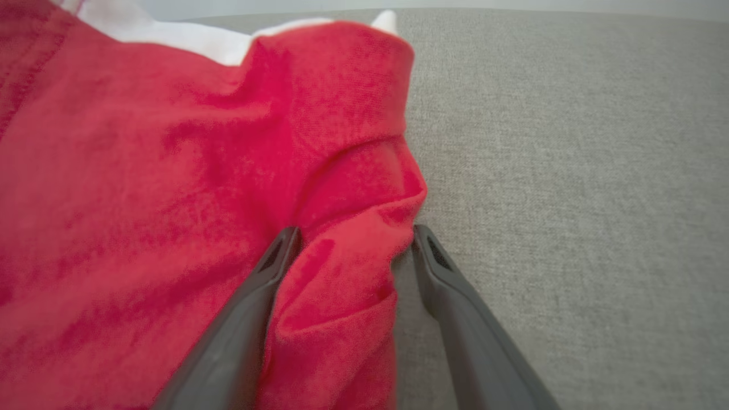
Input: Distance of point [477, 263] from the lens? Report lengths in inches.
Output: I'd say 4.0 in.
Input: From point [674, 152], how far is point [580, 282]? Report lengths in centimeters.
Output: They're about 8.9 cm apart.
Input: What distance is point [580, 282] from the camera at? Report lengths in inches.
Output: That's 3.8 in.
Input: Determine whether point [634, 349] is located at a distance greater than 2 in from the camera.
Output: yes
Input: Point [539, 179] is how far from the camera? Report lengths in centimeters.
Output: 11.8 cm from the camera.
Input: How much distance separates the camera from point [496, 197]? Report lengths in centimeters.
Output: Roughly 11.6 cm.
